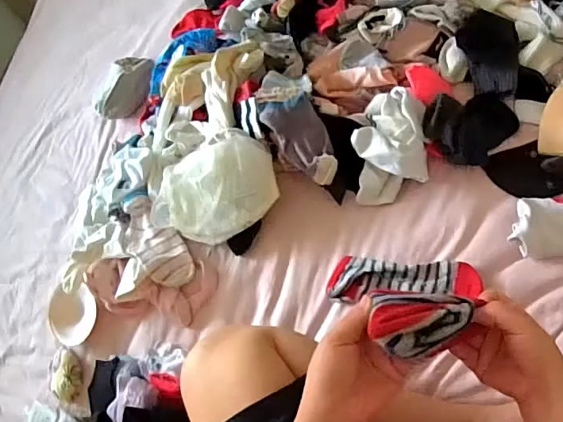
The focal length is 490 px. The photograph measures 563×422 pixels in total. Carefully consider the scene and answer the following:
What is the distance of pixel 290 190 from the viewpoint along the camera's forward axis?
71.7 cm

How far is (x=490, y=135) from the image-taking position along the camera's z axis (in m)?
0.64

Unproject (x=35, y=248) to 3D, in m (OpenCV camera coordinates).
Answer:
(-0.482, 0.046, 0.860)

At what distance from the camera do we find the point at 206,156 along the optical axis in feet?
2.26

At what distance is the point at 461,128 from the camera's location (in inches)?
24.34

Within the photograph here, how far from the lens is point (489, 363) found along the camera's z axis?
0.39 meters

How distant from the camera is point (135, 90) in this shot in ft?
2.92

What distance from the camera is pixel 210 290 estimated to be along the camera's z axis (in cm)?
70.7

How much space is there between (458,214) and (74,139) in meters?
0.75

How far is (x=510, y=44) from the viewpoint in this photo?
0.65 metres

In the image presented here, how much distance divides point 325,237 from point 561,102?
15.58 inches

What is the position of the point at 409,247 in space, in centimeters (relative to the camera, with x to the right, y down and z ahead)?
(16.7, 4.7, 62.3)

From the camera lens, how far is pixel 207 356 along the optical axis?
0.53 m

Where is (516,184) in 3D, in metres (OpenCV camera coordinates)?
(0.314, -0.045, 0.609)

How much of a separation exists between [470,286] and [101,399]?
571 millimetres
